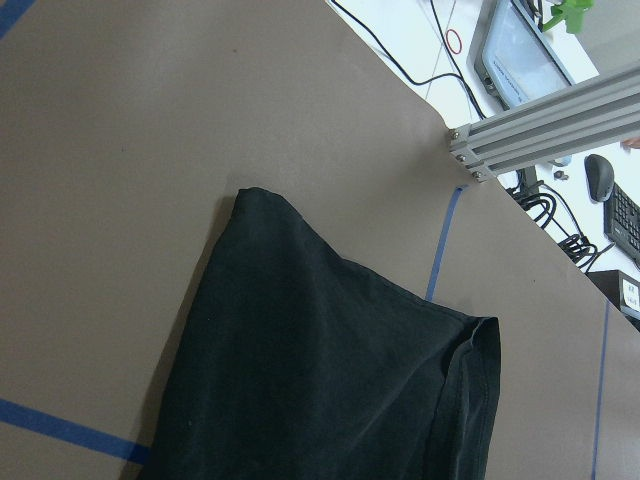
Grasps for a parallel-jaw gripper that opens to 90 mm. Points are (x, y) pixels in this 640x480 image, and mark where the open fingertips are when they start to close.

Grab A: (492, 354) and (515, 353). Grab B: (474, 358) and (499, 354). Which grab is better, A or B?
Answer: B

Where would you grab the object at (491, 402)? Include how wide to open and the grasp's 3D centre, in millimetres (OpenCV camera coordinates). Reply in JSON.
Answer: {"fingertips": [[456, 325], [503, 350]], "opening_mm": 88, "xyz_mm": [171, 102, 495]}

